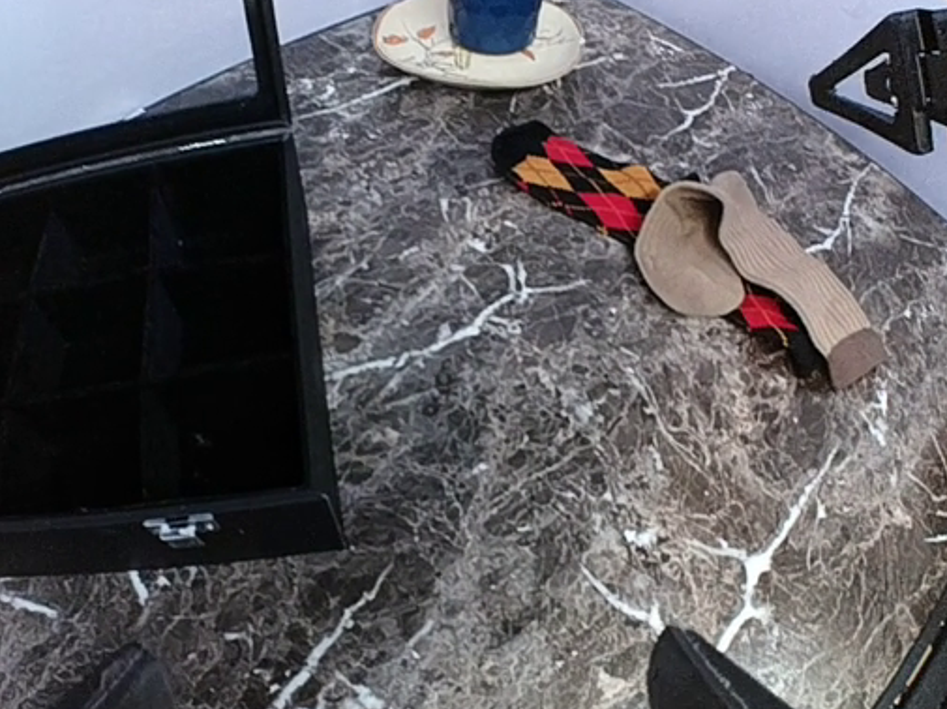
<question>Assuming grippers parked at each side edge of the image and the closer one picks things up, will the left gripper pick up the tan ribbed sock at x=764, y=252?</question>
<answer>no</answer>
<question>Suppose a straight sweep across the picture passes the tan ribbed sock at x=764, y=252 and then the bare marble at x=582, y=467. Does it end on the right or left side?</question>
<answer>left</answer>
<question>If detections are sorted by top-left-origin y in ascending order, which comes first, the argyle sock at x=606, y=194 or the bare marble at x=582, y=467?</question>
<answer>the argyle sock</answer>
